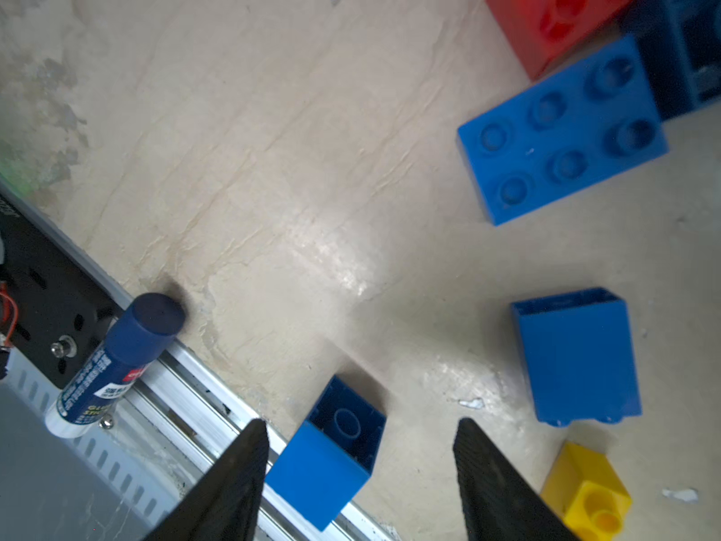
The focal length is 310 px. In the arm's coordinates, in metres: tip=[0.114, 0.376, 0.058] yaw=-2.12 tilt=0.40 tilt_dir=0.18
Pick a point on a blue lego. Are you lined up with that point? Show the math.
Blue lego: pixel (320, 472)
Where the gripper would land: (386, 367)
Gap right in the image ~ -0.020 m
Gap up in the image ~ -0.029 m
Image right, in the arm's axes = (cos(yaw), sin(yaw)) = (cos(-2.12), sin(-2.12)) = (-0.522, -0.853)
Image up, in the arm's axes = (-sin(yaw), cos(yaw)) = (0.853, -0.522)
Move = gap right * image right + gap up * image up = -0.020 * (-0.522, -0.853) + (-0.029) * (0.853, -0.522) = (-0.014, 0.032) m
Goal = tip + move = (0.114, 0.376) + (-0.014, 0.032) = (0.100, 0.408) m
Distance to move = sqrt((-0.014)**2 + 0.032**2) = 0.035 m
Lined up (within 0.02 m)? 0.035 >= 0.02, so no
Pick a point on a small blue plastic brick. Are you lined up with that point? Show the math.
Small blue plastic brick: pixel (578, 130)
Where the gripper would land: (386, 367)
Gap right in the image ~ 0.059 m
Gap up in the image ~ 0.086 m
Image right, in the arm's axes = (cos(yaw), sin(yaw)) = (cos(-2.12), sin(-2.12)) = (-0.522, -0.853)
Image up, in the arm's axes = (-sin(yaw), cos(yaw)) = (0.853, -0.522)
Move = gap right * image right + gap up * image up = 0.059 * (-0.522, -0.853) + 0.086 * (0.853, -0.522) = (0.043, -0.095) m
Goal = tip + move = (0.114, 0.376) + (0.043, -0.095) = (0.157, 0.281) m
Distance to move = sqrt(0.043**2 + (-0.095)**2) = 0.104 m
Lined up (within 0.02 m)? 0.104 >= 0.02, so no
